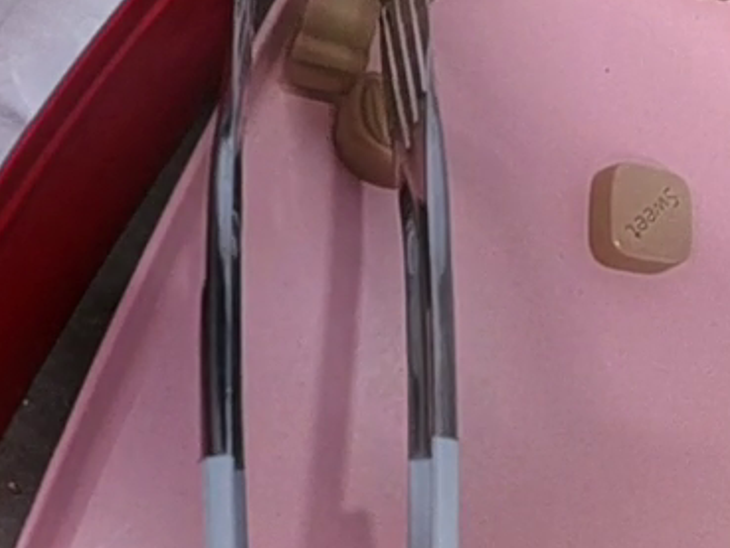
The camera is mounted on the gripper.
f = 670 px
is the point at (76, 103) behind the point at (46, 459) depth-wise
no
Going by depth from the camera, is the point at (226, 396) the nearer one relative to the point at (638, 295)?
yes
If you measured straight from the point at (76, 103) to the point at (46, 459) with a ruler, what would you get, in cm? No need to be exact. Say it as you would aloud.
nine centimetres
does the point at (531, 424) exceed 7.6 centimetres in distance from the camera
yes
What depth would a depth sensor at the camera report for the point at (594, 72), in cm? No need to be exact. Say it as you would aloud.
seventeen centimetres
